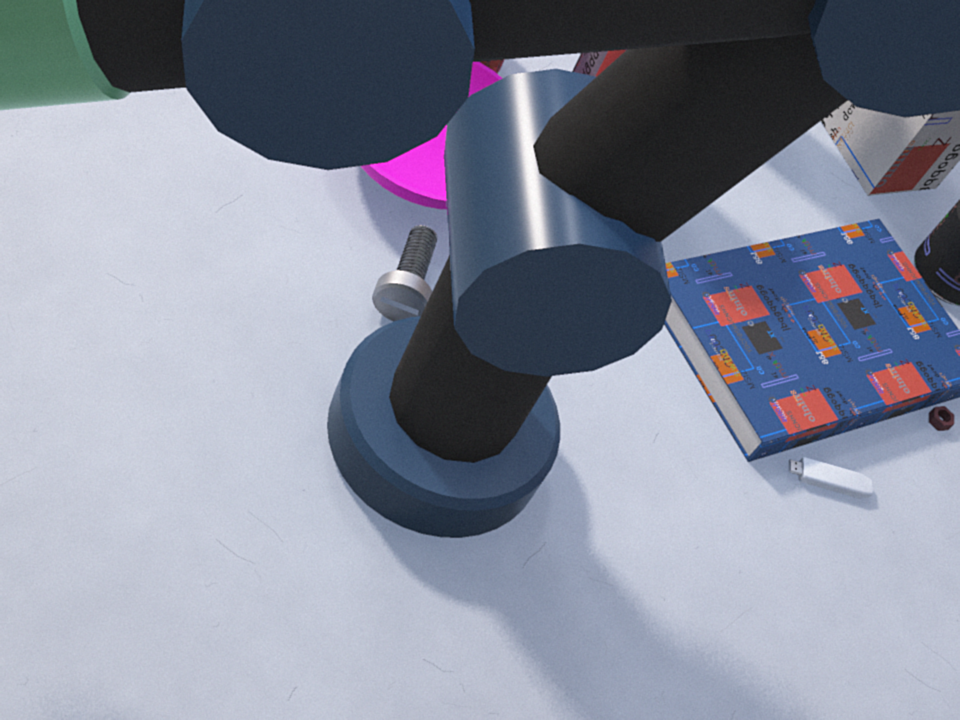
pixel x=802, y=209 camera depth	35.5in
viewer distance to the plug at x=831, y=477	30.3in
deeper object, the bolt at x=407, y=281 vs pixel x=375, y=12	The bolt at x=407, y=281
